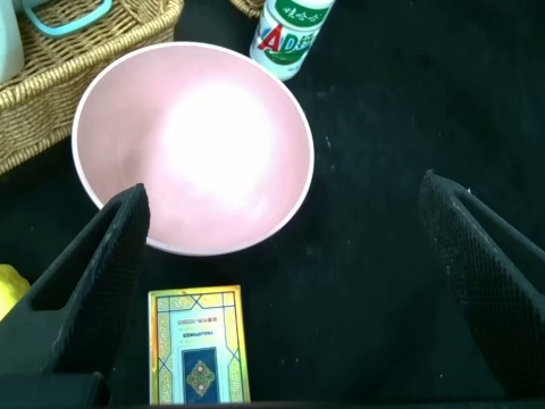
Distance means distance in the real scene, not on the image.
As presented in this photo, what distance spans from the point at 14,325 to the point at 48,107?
211 millimetres

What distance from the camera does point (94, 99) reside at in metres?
0.219

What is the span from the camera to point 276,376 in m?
0.251

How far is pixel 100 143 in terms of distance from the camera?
0.231 metres

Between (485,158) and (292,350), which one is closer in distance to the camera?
(292,350)

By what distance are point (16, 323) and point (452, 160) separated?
38.9cm

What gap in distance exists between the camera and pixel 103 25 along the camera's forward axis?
0.999 feet

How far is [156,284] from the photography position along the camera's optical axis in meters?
0.251

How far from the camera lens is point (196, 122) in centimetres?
28.7

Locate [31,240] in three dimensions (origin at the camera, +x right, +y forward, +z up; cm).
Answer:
(-16.3, 23.8, -2.4)

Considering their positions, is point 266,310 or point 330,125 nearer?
point 266,310

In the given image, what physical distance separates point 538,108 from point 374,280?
32.2cm

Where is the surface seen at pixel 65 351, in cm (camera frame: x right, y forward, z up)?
(-3.8, 6.5, -2.7)

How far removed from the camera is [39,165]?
0.846 ft

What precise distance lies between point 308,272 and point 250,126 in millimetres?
121

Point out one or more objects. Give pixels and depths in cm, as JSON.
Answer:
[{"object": "pink bowl", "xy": [192, 143], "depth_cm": 28.7}]

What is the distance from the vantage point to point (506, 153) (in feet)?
1.315
